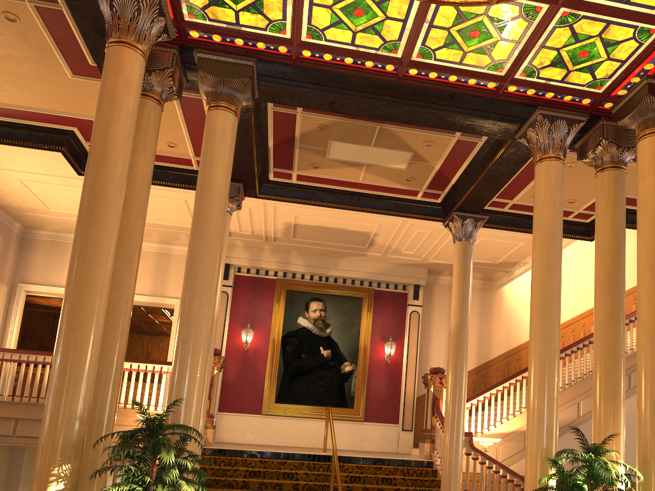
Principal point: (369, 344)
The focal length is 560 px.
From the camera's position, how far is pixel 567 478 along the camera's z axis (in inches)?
208

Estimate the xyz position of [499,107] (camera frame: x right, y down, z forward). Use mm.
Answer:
(1567, -2972, 6958)

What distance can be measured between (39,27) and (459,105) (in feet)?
16.2

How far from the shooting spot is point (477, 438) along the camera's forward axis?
991 cm

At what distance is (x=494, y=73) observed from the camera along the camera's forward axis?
6527 mm

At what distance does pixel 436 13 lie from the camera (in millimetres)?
5665

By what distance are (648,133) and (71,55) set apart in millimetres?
6815

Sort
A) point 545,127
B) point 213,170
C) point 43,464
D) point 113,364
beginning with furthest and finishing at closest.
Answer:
point 545,127 → point 213,170 → point 113,364 → point 43,464

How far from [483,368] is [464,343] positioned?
18.6ft

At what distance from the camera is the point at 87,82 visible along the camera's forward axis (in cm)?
724

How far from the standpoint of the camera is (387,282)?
47.7ft

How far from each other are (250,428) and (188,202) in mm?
5441

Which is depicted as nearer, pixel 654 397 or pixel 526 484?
pixel 654 397

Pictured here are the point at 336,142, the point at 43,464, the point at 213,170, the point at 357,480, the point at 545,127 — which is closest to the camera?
the point at 43,464

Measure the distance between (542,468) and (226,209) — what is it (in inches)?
178

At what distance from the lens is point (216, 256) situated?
593cm

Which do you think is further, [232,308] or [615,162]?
[232,308]

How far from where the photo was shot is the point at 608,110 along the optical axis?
7084 millimetres

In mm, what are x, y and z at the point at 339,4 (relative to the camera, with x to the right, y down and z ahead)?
(-372, -3441, 5630)

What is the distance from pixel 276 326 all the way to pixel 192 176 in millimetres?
5019

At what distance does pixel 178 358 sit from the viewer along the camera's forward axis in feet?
18.6

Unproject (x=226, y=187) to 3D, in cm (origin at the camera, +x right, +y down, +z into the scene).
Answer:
(-161, -171, 607)

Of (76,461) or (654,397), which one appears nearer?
(76,461)
